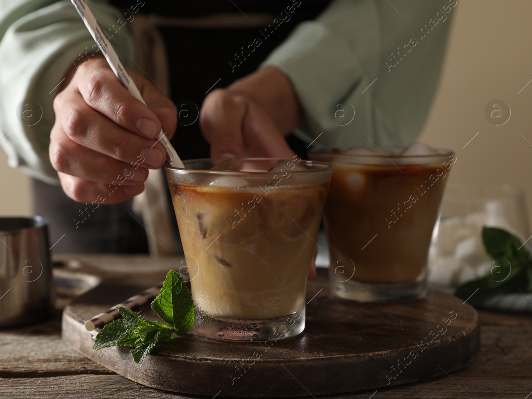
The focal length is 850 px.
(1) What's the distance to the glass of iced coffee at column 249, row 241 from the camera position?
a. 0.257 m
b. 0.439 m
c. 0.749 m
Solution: b
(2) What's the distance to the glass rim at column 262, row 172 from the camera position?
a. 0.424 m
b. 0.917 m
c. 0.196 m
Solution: a
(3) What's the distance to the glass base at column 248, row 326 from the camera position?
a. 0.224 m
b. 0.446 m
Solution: b
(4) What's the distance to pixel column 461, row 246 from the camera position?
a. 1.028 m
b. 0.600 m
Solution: b
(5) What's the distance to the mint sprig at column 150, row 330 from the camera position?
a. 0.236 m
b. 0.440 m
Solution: b
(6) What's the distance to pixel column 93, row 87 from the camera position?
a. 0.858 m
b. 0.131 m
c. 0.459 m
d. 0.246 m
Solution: c
